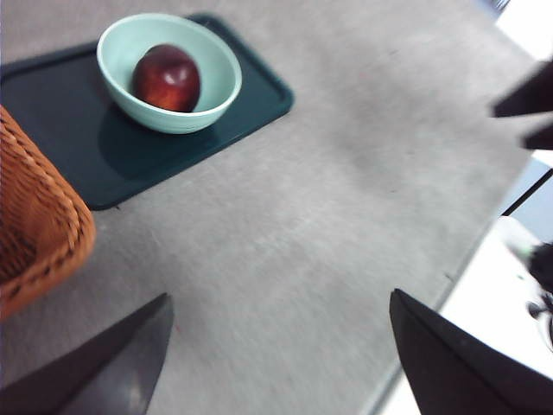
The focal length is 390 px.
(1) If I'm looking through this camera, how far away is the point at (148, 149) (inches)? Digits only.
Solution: 14.1
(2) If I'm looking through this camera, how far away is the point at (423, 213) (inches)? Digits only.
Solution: 17.7
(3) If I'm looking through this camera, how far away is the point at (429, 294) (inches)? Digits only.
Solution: 15.6
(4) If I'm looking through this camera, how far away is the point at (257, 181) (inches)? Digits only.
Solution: 15.3
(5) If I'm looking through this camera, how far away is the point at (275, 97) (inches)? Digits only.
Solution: 17.8
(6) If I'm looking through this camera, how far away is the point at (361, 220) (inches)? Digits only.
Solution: 16.2
